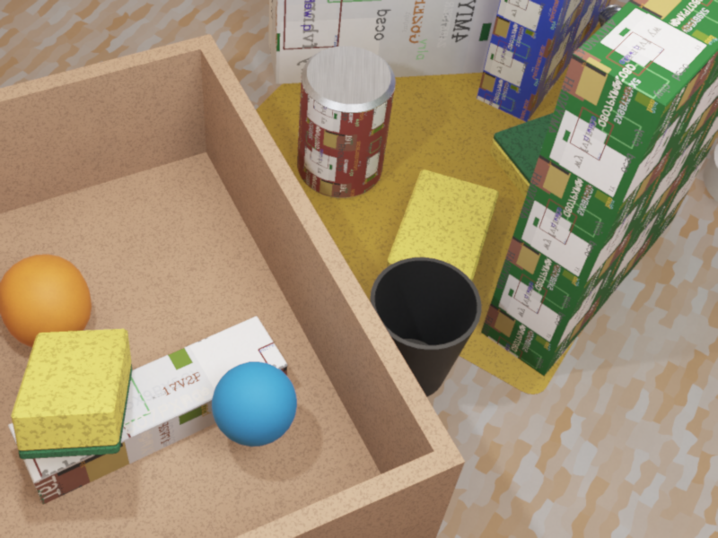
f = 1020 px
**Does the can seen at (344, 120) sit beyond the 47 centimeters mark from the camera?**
Yep.

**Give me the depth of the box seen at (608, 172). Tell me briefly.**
Somewhere near 60.5 centimeters.

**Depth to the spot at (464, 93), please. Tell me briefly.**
That's 95.6 centimeters.

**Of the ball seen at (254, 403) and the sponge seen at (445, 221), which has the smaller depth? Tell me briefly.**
Pretty sure it's the ball.

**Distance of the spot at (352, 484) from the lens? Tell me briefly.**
71.2 centimeters.

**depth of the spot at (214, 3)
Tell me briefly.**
The camera is 100.3 centimeters from the spot at (214, 3).

